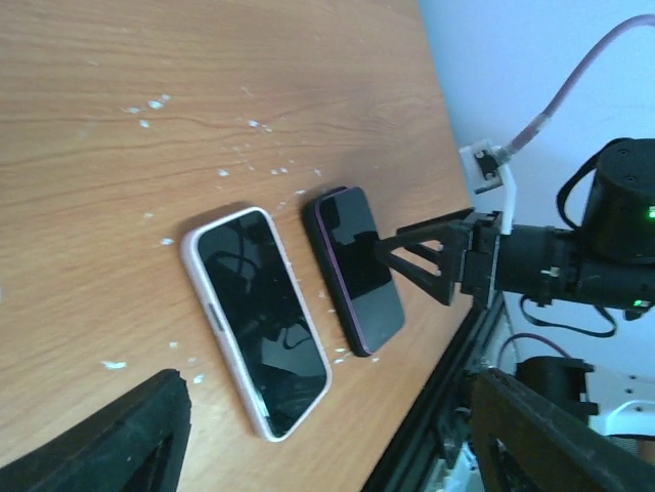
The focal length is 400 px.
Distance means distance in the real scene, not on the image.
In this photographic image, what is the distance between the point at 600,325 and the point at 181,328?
75.6 centimetres

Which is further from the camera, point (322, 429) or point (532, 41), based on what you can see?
point (532, 41)

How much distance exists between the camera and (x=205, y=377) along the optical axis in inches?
9.54

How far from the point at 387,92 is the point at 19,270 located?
45.5 cm

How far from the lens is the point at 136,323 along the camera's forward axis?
21.4 centimetres

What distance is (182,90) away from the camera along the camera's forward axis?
10.31 inches

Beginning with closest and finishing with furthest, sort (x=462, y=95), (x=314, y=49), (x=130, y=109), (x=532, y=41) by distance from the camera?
(x=130, y=109)
(x=314, y=49)
(x=532, y=41)
(x=462, y=95)

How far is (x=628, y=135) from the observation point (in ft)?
1.971

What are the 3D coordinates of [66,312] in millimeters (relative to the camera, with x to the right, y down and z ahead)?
(-123, 31, 189)

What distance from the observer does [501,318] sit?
752 millimetres

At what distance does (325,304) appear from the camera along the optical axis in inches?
13.66

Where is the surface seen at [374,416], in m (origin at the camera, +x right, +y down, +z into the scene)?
(0.047, 0.160, 0.378)

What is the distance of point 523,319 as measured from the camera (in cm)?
78.0

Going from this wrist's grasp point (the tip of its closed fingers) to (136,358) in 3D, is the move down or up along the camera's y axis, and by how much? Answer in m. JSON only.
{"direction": "down", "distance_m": 0.024}

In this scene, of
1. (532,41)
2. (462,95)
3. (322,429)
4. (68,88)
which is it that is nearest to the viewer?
(68,88)

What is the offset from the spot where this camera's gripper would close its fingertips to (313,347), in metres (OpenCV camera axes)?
(-0.009, 0.042, 0.212)

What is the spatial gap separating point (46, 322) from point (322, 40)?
1.178ft

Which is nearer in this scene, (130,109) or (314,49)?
(130,109)

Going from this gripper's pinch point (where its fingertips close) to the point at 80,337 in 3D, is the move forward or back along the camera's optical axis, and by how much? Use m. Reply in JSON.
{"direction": "forward", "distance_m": 0.097}

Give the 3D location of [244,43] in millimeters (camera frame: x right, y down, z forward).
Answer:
(-64, -161, 316)

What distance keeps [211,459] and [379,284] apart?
0.213 metres

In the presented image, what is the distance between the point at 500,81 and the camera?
0.668m

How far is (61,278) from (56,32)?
0.418 ft

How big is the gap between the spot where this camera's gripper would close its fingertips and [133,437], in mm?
43

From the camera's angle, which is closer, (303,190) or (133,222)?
(133,222)

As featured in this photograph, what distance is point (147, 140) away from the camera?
237 millimetres

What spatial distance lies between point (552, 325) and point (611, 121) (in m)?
0.363
